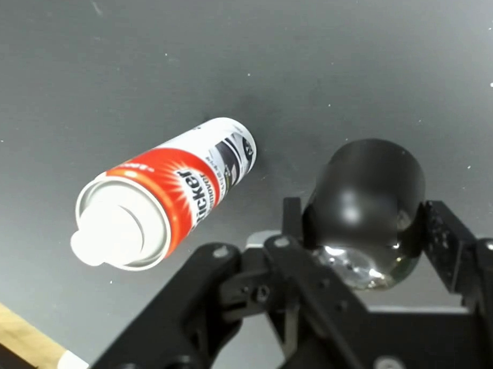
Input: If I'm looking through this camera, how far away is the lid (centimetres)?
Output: ~15.1 cm.
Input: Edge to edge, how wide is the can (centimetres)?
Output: ~5.1 cm.
